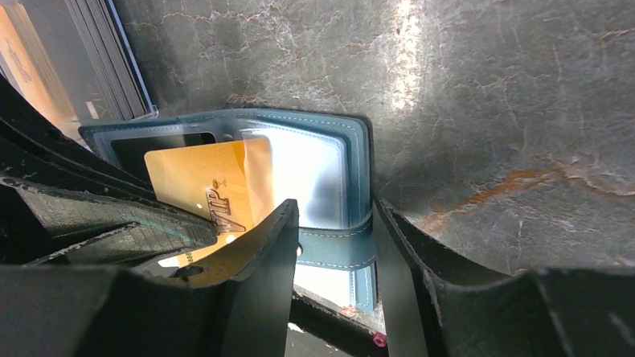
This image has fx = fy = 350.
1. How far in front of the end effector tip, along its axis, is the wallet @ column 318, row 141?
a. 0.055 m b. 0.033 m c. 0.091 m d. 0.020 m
d. 0.020 m
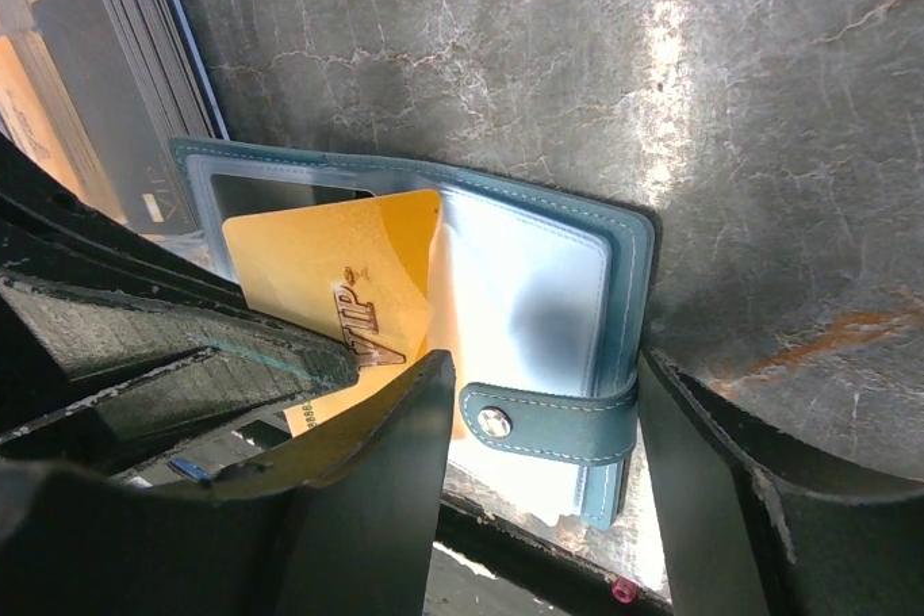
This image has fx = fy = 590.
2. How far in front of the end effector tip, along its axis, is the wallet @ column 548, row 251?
0.018 m
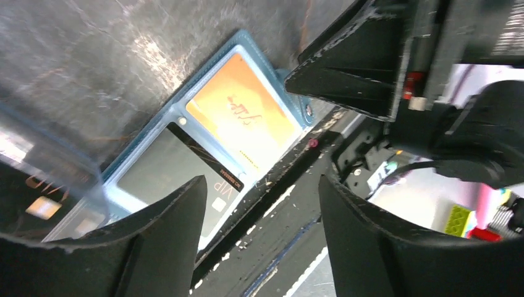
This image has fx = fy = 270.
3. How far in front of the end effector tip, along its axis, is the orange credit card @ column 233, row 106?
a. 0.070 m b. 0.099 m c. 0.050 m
a. 0.070 m
